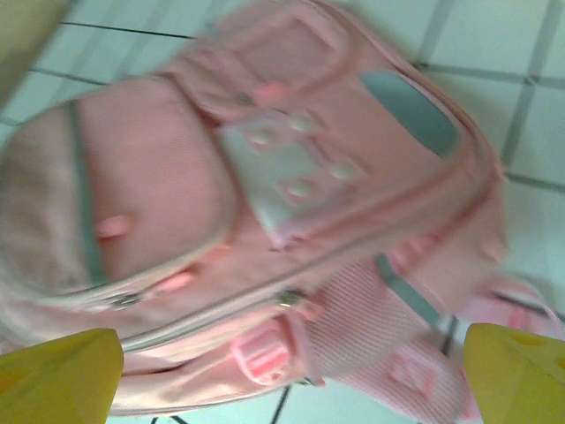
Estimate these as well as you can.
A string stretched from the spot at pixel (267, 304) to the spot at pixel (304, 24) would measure eleven inches.
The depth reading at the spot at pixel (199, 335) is eight inches.
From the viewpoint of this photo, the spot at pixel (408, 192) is nine inches away.
